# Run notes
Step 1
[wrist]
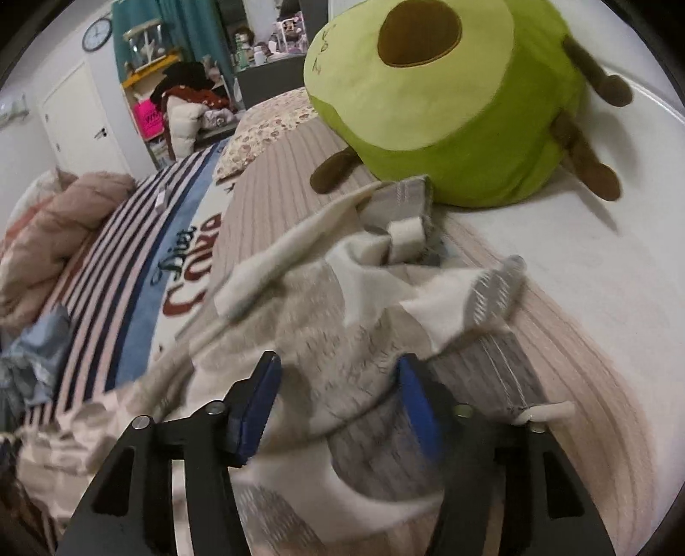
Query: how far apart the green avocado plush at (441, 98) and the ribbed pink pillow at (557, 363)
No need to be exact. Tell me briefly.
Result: Estimated: 187 mm.
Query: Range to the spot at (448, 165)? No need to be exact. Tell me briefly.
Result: Maybe 169 mm.
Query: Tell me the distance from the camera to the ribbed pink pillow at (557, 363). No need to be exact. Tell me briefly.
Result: I'd say 88 mm.
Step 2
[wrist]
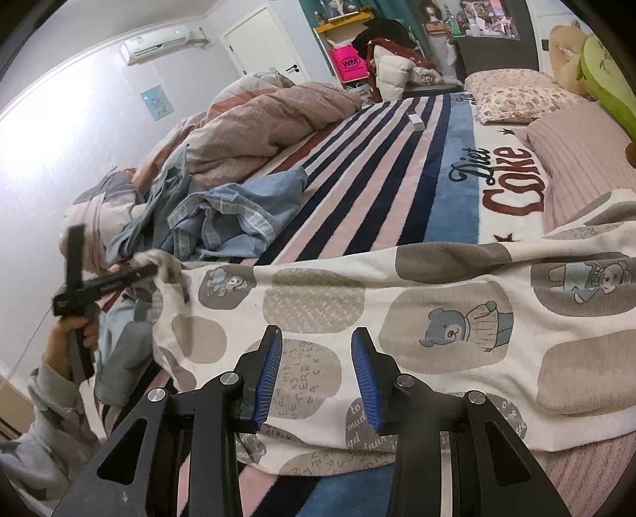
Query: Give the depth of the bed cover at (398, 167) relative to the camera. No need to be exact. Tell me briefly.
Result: That's 426 mm.
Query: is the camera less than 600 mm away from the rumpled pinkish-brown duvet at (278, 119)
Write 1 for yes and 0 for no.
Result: 0
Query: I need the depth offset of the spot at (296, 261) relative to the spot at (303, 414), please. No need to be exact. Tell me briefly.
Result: The spot at (296, 261) is 173 mm farther back.
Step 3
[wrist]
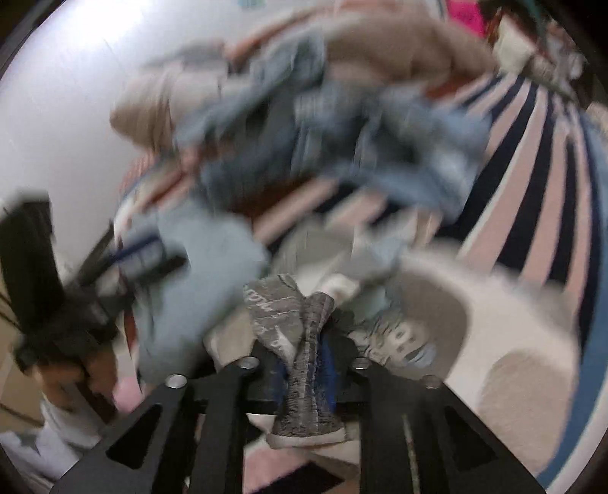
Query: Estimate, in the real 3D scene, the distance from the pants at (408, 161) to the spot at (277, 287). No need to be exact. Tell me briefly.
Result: Just about 239 mm.
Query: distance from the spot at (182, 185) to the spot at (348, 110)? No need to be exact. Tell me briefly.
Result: Estimated: 378 mm.
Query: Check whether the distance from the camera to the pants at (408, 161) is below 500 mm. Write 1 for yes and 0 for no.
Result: 1
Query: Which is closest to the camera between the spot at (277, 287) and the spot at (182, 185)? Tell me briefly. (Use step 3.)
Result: The spot at (277, 287) is closest.
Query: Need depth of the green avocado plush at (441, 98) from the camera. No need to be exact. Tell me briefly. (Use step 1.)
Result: Roughly 145 mm.
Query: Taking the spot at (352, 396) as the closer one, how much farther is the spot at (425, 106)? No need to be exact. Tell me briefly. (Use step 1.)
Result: Estimated 47 mm.
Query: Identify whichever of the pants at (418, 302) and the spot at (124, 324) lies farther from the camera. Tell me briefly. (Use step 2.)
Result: The spot at (124, 324).
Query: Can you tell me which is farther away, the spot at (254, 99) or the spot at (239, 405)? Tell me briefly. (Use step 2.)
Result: Probably the spot at (254, 99).
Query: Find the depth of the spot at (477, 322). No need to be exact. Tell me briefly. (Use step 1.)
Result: 108 mm or so.
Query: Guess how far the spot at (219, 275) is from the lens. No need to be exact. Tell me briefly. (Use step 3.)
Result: The spot at (219, 275) sits about 218 mm away.
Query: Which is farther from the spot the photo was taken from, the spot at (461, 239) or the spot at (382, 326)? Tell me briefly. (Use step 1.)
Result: The spot at (461, 239).
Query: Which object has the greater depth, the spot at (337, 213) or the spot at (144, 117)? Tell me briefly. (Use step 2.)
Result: Looks like the spot at (144, 117).
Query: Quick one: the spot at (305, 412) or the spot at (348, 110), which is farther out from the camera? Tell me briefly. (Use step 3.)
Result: The spot at (348, 110) is further.
